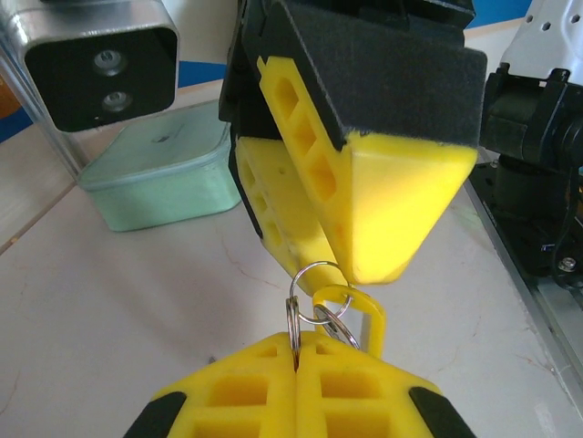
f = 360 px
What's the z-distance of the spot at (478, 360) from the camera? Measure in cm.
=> 27.0 centimeters
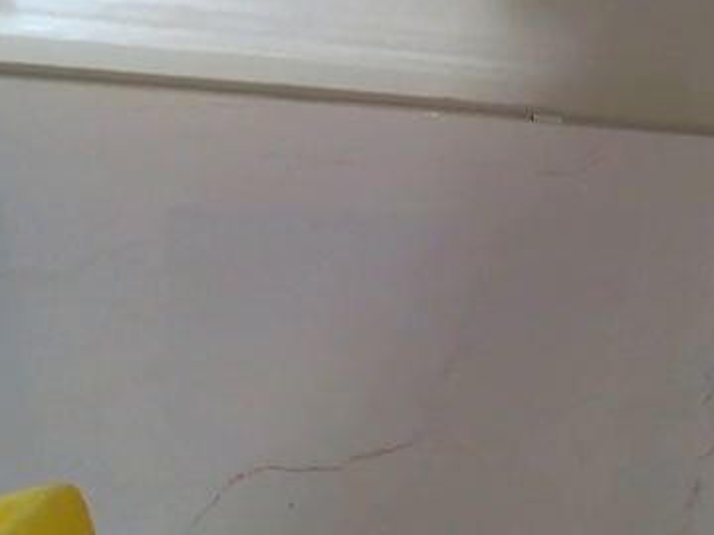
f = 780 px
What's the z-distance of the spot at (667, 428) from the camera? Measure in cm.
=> 34.5 centimeters
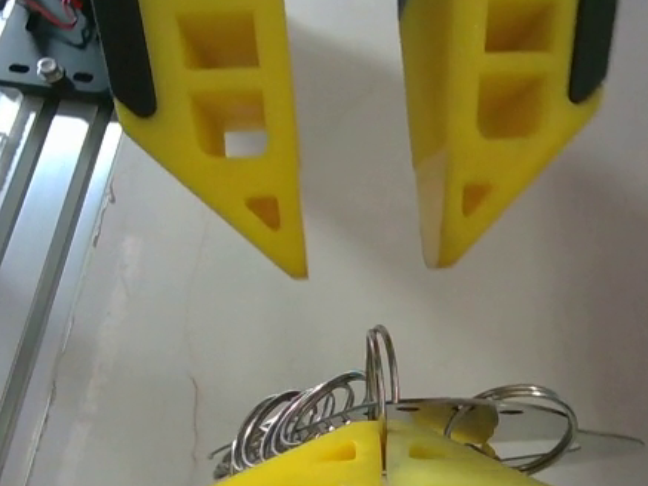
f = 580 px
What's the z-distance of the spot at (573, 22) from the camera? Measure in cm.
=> 8.6 centimeters
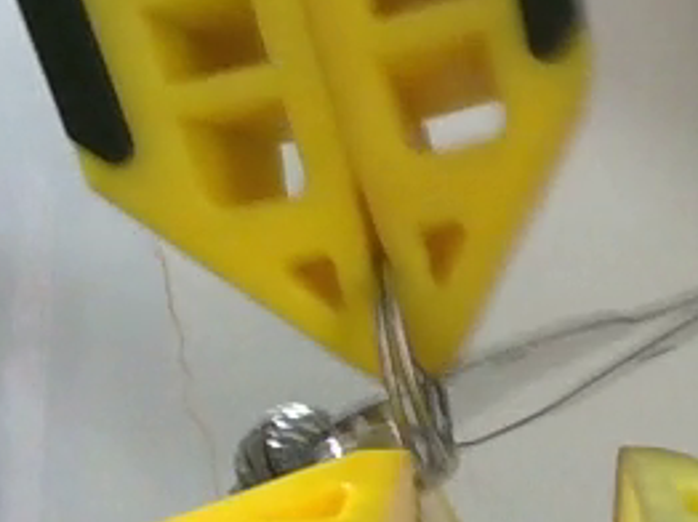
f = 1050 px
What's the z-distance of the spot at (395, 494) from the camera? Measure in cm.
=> 8.6 centimeters
